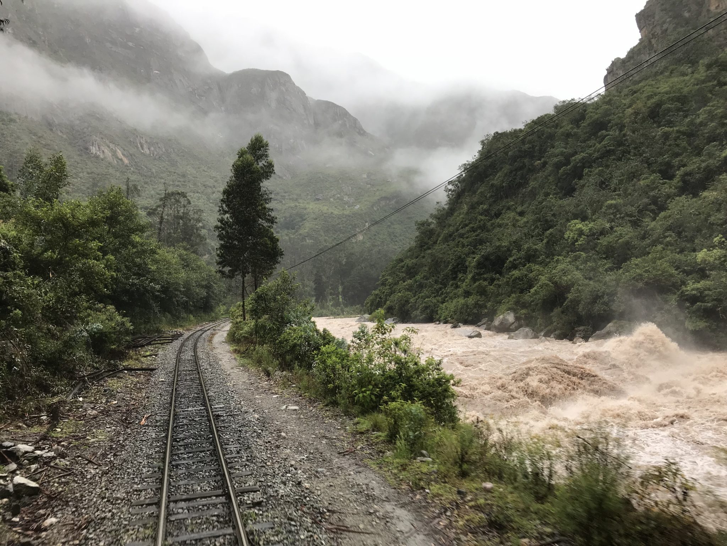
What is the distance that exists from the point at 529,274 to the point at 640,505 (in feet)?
103

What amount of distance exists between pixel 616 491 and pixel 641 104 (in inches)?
1731

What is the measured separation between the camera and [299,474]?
5523mm

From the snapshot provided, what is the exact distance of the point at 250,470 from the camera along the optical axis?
556 cm

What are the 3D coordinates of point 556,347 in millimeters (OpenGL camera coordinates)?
(12046, -4657, -22516)

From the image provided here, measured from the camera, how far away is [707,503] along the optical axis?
5.29 m

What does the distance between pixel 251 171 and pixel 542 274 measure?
2502 cm

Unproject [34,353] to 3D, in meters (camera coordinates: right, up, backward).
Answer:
(-8.20, -2.00, -9.00)

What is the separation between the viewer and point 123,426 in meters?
7.50

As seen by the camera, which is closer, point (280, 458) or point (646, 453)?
point (280, 458)

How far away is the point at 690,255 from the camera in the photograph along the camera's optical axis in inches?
820

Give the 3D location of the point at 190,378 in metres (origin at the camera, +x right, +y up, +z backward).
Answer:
(-5.90, -3.59, -12.32)

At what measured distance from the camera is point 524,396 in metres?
13.0

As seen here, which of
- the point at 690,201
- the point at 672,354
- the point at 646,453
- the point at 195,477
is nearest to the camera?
the point at 195,477

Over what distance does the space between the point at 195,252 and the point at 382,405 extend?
179 ft

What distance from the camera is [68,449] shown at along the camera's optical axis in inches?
238

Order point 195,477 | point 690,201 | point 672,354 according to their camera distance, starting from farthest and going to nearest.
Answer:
point 690,201, point 672,354, point 195,477

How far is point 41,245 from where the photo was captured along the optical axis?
1217 centimetres

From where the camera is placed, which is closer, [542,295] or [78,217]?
[78,217]

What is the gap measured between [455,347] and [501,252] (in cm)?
1865

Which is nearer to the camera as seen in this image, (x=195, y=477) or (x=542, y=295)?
(x=195, y=477)

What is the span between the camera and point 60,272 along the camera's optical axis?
1223 cm

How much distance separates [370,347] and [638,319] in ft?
63.5
